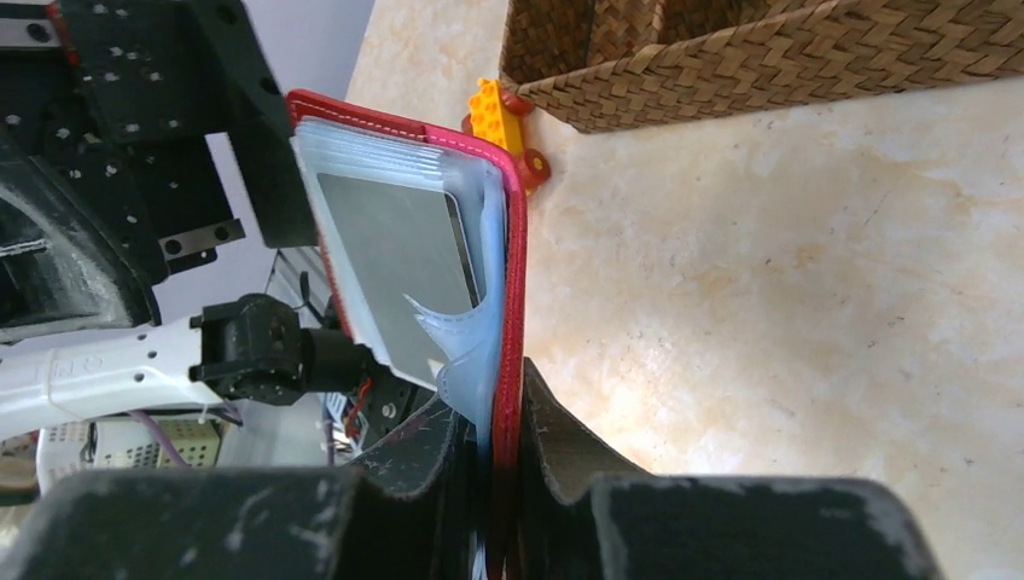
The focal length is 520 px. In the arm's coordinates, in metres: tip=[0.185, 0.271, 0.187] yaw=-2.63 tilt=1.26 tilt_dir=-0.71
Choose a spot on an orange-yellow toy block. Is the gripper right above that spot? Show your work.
Orange-yellow toy block: pixel (498, 115)
Where the gripper would land: (745, 391)
Gap right in the image ≈ -0.147 m
Gap up in the image ≈ 0.206 m
Image right, in the arm's axes = (cos(yaw), sin(yaw)) = (cos(-2.63), sin(-2.63)) = (-0.872, -0.490)
Image up, in the arm's axes = (-sin(yaw), cos(yaw)) = (0.490, -0.872)
Move = gap right × image right + gap up × image up = -0.147 × (-0.872, -0.490) + 0.206 × (0.490, -0.872) = (0.229, -0.108) m
New position = tip + move = (0.185, 0.271) + (0.229, -0.108) = (0.414, 0.163) m
Length of the move = √(0.229² + (-0.108)²) = 0.253 m
Lined up (within 0.02 m)? 0.253 ≥ 0.02, so no
